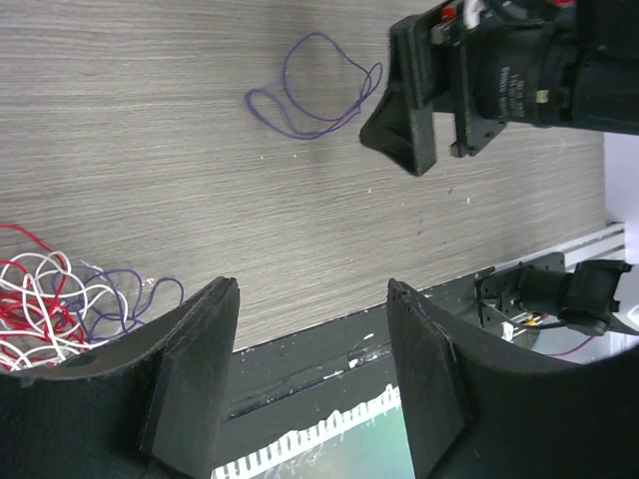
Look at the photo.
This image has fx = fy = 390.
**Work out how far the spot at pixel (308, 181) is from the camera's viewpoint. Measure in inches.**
15.3 inches.

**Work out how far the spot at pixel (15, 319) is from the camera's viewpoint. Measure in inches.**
10.9 inches.

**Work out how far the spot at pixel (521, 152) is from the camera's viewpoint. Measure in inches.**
21.8 inches.

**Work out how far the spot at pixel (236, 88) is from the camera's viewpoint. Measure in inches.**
13.6 inches.

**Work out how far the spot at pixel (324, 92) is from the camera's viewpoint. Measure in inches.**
15.3 inches.

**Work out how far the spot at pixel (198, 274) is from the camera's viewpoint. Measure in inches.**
13.4 inches.

